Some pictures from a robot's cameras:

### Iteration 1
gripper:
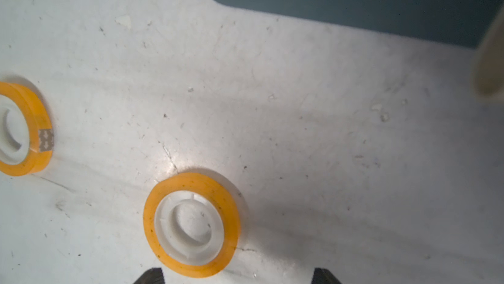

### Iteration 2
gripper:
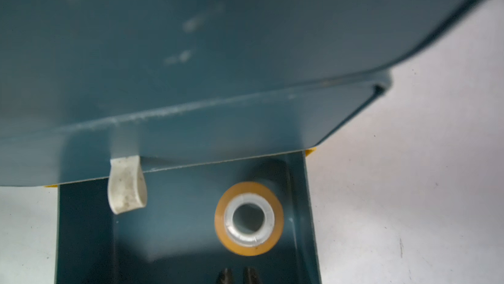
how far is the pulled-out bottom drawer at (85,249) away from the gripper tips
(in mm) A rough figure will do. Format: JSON {"answer_mm": 151}
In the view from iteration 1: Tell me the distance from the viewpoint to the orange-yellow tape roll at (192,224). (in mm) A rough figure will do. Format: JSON {"answer_mm": 115}
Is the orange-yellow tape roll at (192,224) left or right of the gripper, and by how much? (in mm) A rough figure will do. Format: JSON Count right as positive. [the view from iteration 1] {"right_mm": -27}
